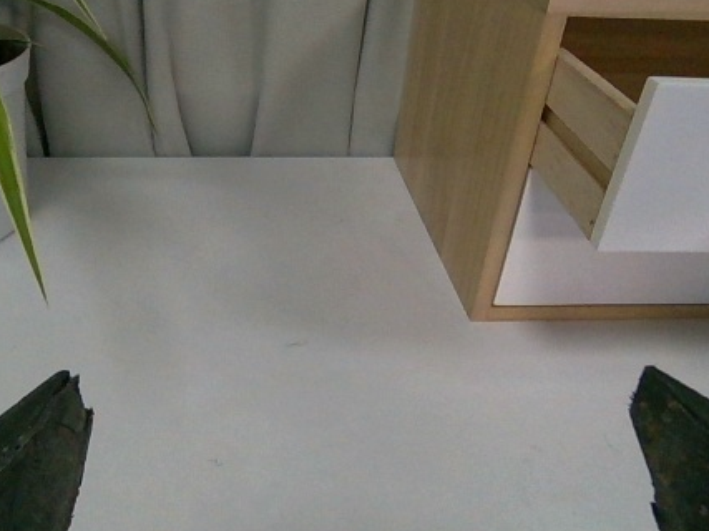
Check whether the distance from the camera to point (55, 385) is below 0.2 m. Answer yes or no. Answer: Yes
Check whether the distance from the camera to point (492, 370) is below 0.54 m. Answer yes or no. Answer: Yes
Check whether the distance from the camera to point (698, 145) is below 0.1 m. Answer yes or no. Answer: No
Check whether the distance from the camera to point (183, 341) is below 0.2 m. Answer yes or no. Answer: No
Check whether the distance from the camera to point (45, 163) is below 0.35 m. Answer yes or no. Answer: No
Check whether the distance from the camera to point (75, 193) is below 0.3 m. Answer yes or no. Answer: No
